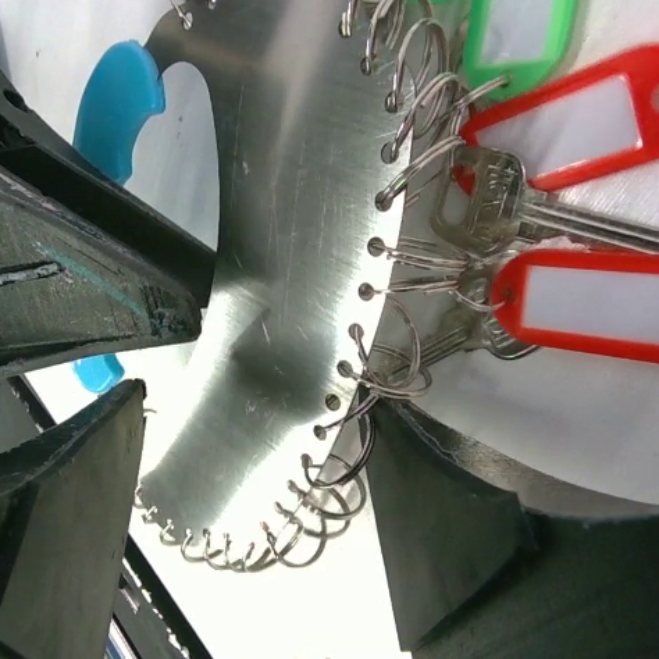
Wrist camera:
> Reading the picture as a north-up map, is the green-tagged key seen at (519, 29) further south than the red tag seen at (617, 305)?
no
> To set a sponge in the same half of the image as the green-tagged key seen at (519, 29), should the robot put it in the right or left half?
right
